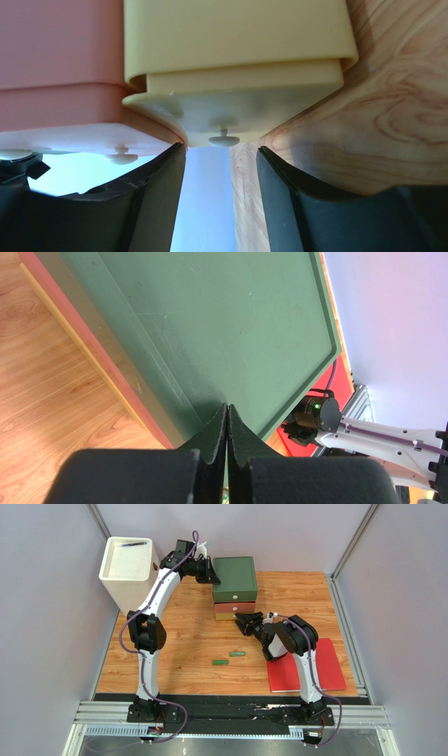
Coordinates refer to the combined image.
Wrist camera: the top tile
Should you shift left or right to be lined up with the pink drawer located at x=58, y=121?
left
